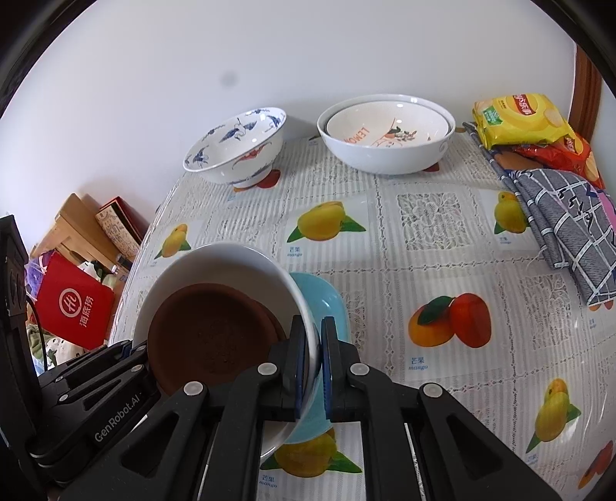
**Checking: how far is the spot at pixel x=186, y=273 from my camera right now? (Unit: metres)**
The depth is 0.138m.

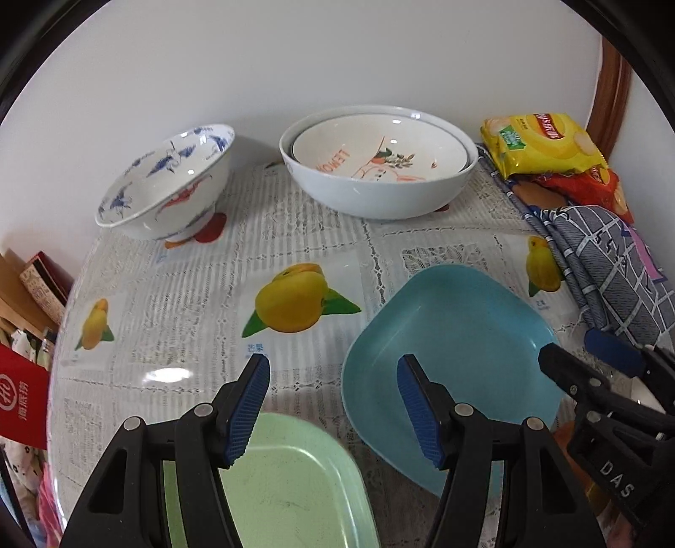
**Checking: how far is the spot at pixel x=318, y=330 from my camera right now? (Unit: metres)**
The depth is 0.185m.

